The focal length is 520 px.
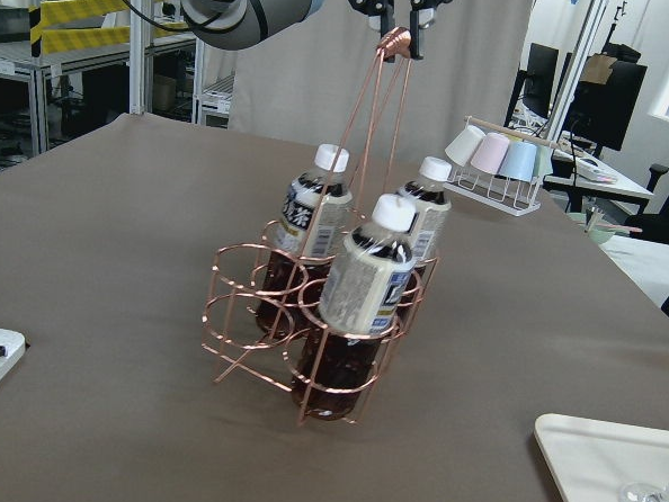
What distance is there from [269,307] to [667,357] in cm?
58.5

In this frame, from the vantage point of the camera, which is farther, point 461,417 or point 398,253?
point 461,417

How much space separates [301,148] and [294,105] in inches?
25.97

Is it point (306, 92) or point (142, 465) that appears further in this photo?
point (306, 92)

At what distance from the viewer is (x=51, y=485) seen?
1.325 ft

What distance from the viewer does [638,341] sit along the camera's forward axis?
78.5cm

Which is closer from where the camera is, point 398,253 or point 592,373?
point 398,253

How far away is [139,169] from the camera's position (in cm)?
108.4

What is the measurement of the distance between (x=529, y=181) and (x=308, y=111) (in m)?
1.067

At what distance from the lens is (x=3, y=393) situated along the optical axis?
0.479m

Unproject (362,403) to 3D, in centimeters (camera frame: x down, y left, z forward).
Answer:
(16.3, -2.9, 55.4)

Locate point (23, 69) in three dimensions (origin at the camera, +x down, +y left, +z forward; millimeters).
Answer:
(-716, 1224, 2034)

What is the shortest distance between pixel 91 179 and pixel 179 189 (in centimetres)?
16.2

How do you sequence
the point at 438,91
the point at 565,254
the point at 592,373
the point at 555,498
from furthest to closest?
the point at 438,91 → the point at 565,254 → the point at 592,373 → the point at 555,498

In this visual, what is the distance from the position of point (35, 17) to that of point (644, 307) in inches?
87.60

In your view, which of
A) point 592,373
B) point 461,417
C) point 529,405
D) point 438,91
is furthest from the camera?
point 438,91

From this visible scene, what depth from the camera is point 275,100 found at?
2048 millimetres

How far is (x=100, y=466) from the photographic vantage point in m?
0.428

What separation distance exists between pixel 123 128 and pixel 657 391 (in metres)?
1.264

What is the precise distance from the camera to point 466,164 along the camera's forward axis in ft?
4.262

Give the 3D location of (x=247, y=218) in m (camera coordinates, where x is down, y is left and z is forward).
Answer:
(-0.058, 0.159, 0.945)

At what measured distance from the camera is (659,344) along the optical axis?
788 millimetres

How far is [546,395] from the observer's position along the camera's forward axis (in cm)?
62.6
